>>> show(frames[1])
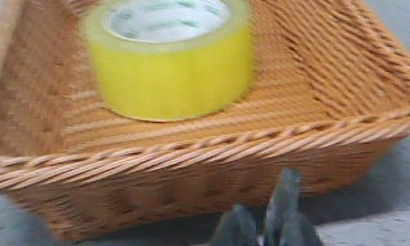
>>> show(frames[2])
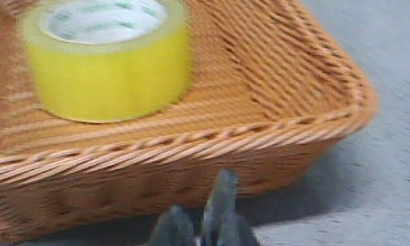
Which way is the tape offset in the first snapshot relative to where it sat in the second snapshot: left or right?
right

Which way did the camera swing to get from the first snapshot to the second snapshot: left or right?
right

